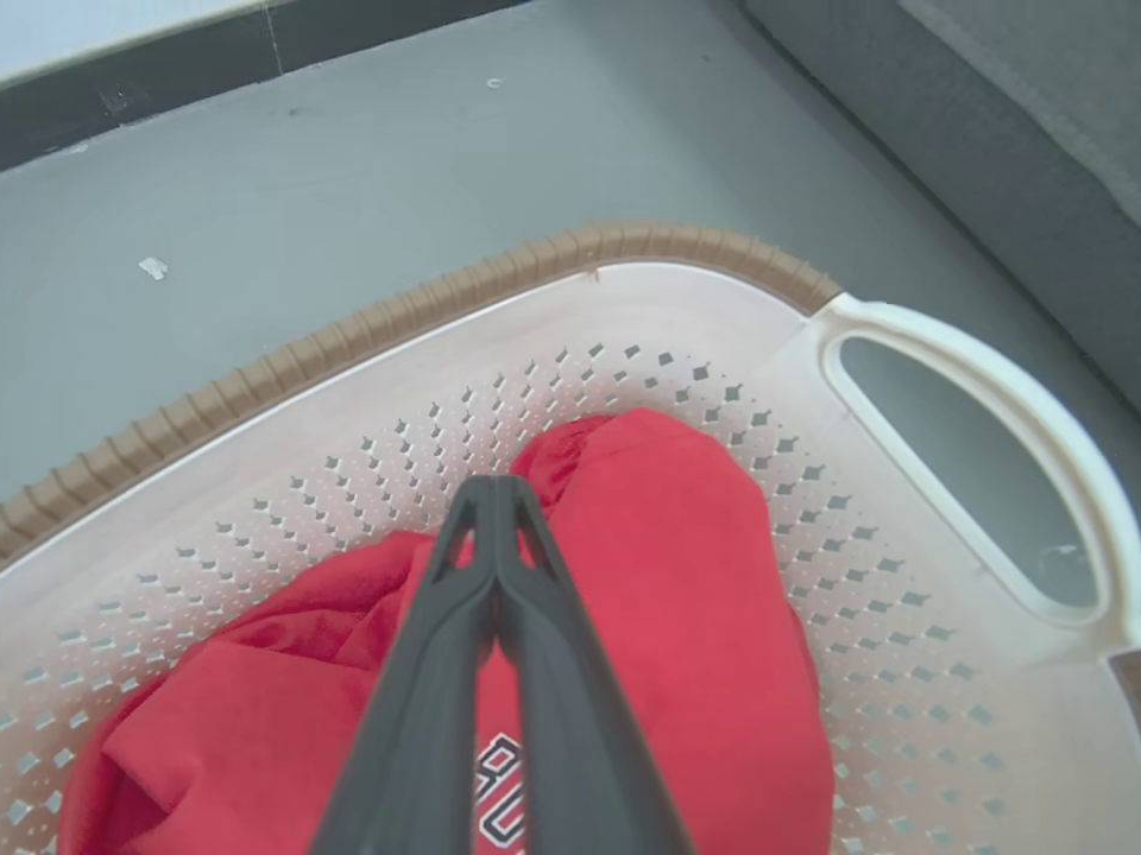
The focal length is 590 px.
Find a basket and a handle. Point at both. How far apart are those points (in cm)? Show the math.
Basket: pixel (1015, 734), depth: about 15.9 cm
Handle: pixel (905, 330), depth: about 15.0 cm
Difference across the image: about 11.9 cm
Depth difference = 15.9 - 15.0 = 0.9 cm
Straight-line distance = sqrt(difference across the image^2 + depth difference^2) = sqrt(11.9^2 + 0.9^2) = 11.9 cm
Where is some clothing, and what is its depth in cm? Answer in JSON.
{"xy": [207, 767], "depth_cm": 14.9}
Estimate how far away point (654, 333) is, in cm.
19.4
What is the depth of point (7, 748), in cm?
14.8
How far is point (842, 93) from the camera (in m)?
0.37
